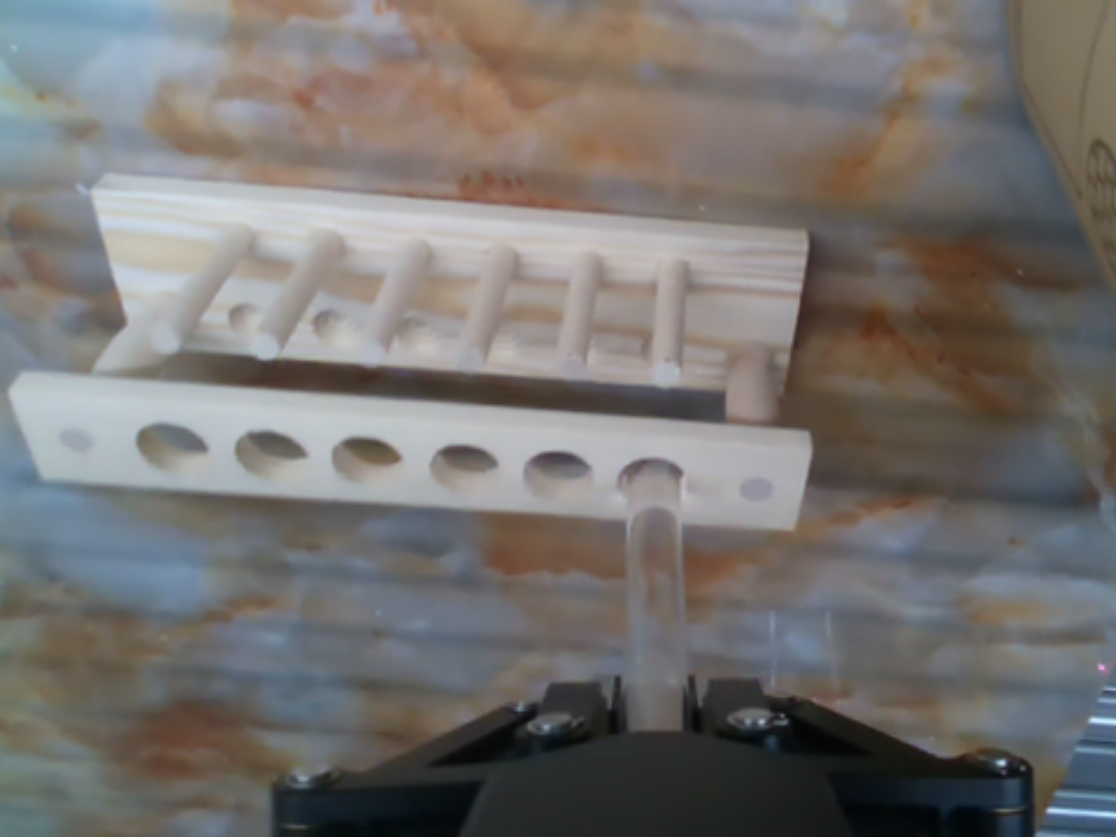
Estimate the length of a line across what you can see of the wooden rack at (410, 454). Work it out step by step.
Actual size ≈ 10.1 cm
Edges: (406, 504), (427, 200)
Size in the image = √((427 − 406)² + (504 − 200)²) = 305 px
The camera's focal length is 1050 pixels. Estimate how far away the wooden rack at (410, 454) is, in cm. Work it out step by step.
Depth = focal length × actual size ÷ size in the image = 1050 × 10.1 ÷ 305 = 34.8 cm
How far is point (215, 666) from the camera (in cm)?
50.9
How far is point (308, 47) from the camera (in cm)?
32.6
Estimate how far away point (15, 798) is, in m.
0.583
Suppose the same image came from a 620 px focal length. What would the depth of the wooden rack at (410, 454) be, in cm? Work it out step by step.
Depth = focal length × actual size ÷ size in the image = 620 × 10.1 ÷ 305 = 20.5 cm
